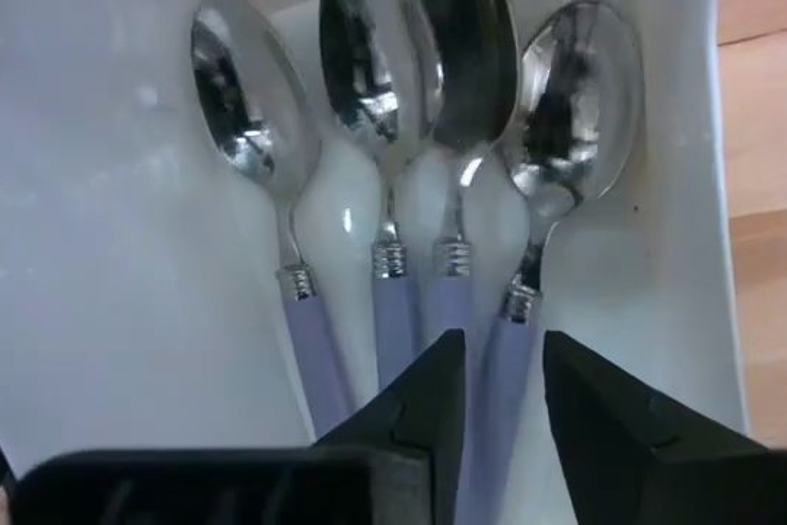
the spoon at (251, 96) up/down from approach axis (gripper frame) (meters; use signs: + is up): 0.055
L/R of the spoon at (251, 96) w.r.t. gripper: left
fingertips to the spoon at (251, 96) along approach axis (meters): 0.049
